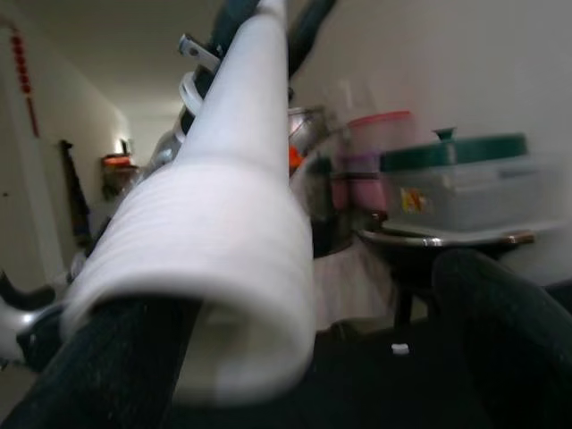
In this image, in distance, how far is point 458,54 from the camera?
3.011 feet

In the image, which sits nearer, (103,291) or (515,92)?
(103,291)

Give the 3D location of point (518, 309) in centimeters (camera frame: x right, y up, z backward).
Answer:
(4.4, -1.9, -6.8)

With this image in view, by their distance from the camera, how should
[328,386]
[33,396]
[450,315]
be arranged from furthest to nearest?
[328,386] → [450,315] → [33,396]

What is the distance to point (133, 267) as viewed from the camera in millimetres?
70

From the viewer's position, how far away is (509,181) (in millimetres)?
786

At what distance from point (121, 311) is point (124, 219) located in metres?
0.03

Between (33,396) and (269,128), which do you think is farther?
(269,128)

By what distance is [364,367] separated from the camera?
0.47 m

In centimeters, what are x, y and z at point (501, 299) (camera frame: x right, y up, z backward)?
(4.3, -1.8, -7.2)

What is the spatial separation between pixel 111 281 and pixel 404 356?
0.51 metres

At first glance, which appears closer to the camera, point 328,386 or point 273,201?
point 273,201

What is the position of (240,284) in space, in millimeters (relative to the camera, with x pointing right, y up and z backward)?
(-10, -15, -76)

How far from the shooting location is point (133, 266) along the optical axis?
0.232 feet

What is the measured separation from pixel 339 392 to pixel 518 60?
0.83m

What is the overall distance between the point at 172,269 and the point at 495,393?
68 millimetres

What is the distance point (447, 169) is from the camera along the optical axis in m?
0.78

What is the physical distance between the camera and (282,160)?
0.13m

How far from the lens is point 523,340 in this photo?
64 mm

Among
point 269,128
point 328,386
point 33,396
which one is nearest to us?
point 33,396

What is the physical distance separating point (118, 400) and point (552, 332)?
7.5 cm

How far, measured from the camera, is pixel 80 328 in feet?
0.21
